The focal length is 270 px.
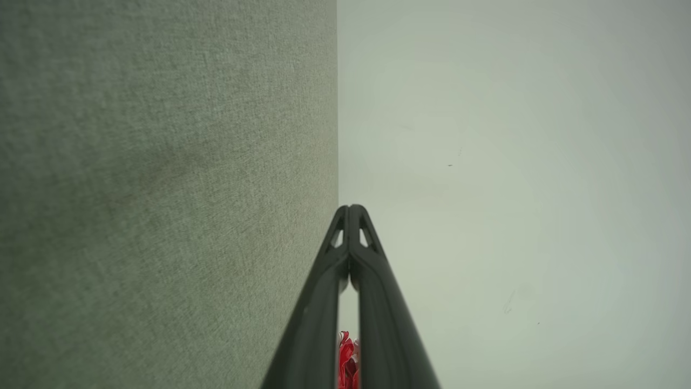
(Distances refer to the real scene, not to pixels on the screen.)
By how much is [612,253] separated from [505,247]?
190 mm

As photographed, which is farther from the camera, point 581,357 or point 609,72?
point 581,357

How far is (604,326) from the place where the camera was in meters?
0.493

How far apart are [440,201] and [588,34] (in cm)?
32.4

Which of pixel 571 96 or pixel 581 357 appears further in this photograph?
pixel 581 357

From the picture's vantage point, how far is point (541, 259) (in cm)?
46.9

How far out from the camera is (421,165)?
1.497ft

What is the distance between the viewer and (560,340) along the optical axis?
517 millimetres

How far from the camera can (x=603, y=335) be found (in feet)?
1.644

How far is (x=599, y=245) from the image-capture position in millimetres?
441

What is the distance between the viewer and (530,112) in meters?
0.398

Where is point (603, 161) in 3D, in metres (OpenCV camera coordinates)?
(0.415, -0.042, 0.393)

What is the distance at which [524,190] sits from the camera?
0.432 metres

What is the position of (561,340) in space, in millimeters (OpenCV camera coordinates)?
(457, 317, 516)

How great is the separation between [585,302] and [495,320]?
0.172 m

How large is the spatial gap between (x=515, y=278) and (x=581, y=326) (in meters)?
0.185

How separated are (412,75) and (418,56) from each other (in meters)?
0.030

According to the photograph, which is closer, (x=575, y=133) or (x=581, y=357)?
(x=575, y=133)

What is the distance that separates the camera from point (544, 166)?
1.355ft

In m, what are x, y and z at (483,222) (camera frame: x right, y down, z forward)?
(0.253, 0.062, 0.465)

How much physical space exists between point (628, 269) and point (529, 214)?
0.228 metres
